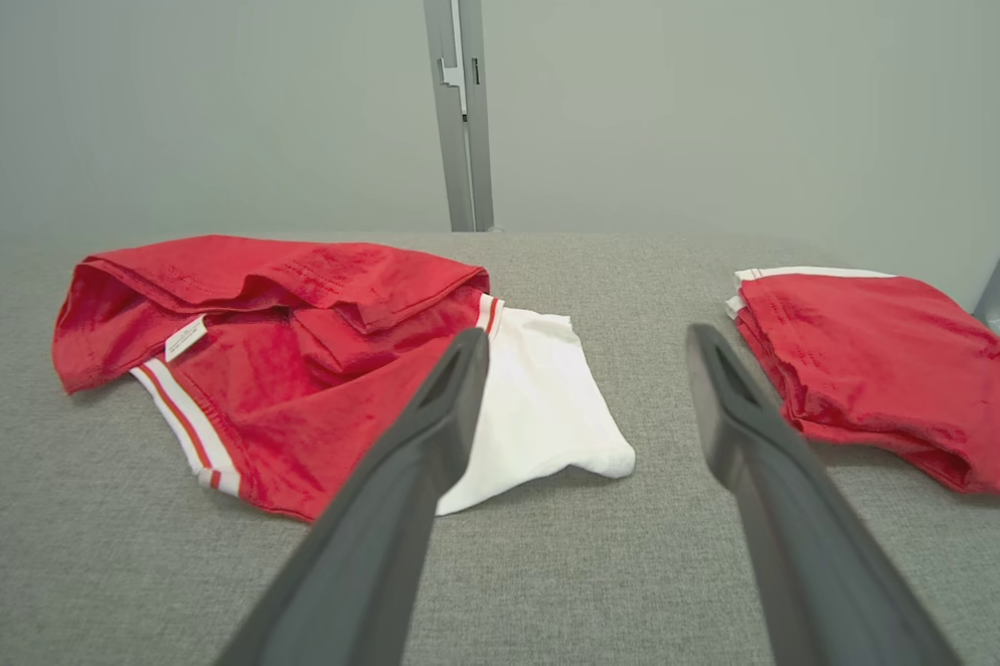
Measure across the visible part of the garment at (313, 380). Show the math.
Physical size ≈ 30.2 cm
Edges: (57, 368), (599, 395)
Apparent size = √((599 − 57)² + (395 − 368)²) = 543 px
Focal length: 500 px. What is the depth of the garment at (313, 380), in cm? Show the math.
Distance = focal length × physical size / apparent size = 500 × 30.2 / 543 = 27.8 cm
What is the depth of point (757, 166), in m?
0.808
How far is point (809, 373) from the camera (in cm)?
25.7
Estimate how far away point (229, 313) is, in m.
0.297
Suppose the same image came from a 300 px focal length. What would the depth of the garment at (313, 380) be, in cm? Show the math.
Distance = focal length × physical size / apparent size = 300 × 30.2 / 543 = 16.7 cm
